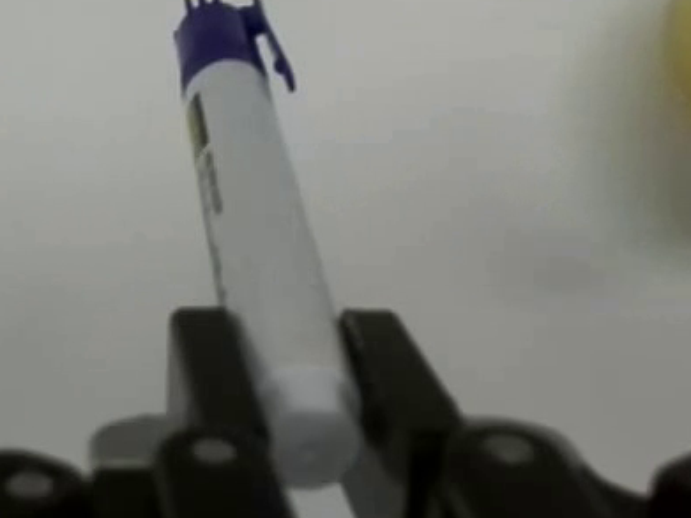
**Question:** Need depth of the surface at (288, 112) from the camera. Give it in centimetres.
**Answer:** about 41.3 centimetres

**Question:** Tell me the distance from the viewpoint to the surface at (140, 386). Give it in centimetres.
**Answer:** about 40.3 centimetres

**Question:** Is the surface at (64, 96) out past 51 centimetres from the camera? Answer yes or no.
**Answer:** no

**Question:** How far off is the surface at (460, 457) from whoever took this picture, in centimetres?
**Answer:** about 13.5 centimetres

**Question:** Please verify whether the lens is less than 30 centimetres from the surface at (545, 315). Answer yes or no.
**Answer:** no

